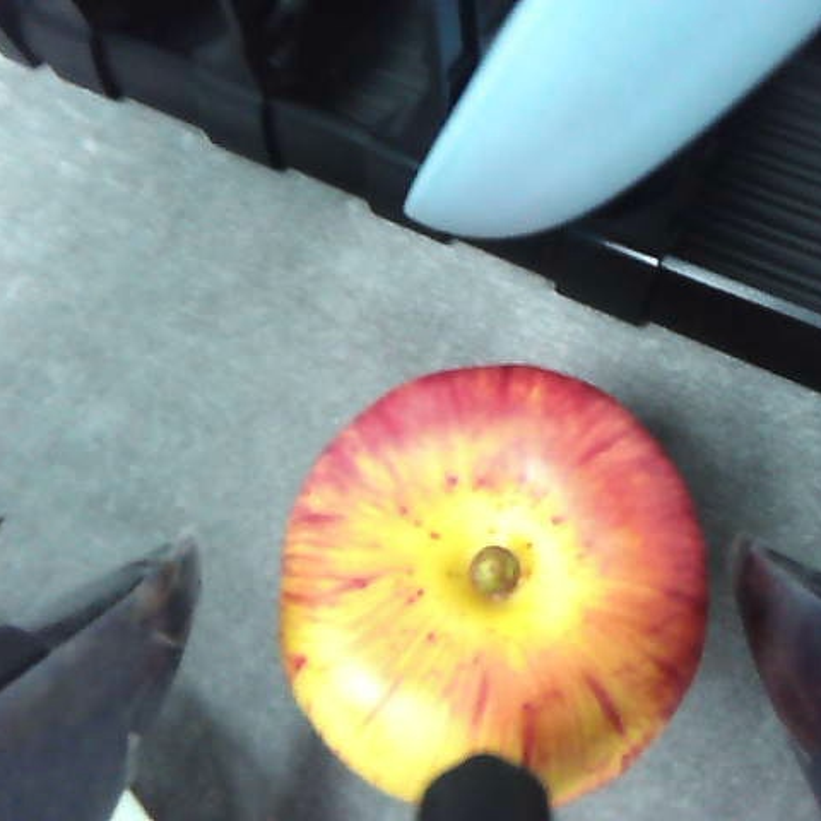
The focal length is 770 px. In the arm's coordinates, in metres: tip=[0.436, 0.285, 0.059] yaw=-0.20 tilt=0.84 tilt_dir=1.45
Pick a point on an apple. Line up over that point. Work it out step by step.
Apple: pixel (495, 582)
Going straight down, the gripper lands at: (471, 557)
Error right in the image ≈ 0.005 m
Error up in the image ≈ -0.011 m
Image right, in the arm's axes = (cos(yaw), sin(yaw)) = (cos(-0.20), sin(-0.20)) = (0.980, -0.199)
Image up, in the arm's axes = (-sin(yaw), cos(yaw)) = (0.199, 0.980)
Move = error right * image right + error up * image up = 0.005 * (0.980, -0.199) + (-0.011) * (0.199, 0.980) = (0.003, -0.012) m
New position = tip + move = (0.436, 0.285) + (0.003, -0.012) = (0.439, 0.273) m
Length of the move = sqrt(0.003^2 + (-0.012)^2) = 0.012 m
Lined up before the move (within 0.02 m)? 0.012 < 0.02, so yes
